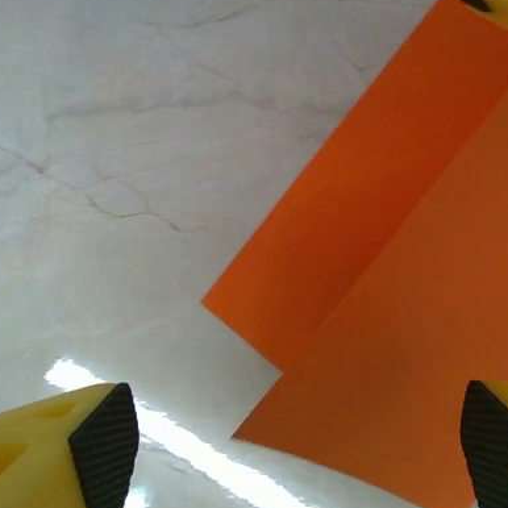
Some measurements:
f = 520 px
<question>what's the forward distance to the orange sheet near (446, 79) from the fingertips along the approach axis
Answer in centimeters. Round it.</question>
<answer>about 9 cm</answer>
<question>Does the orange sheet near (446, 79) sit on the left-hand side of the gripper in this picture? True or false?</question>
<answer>false</answer>
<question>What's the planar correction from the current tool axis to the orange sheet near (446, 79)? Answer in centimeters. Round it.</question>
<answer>right 5 cm / up 4 cm</answer>
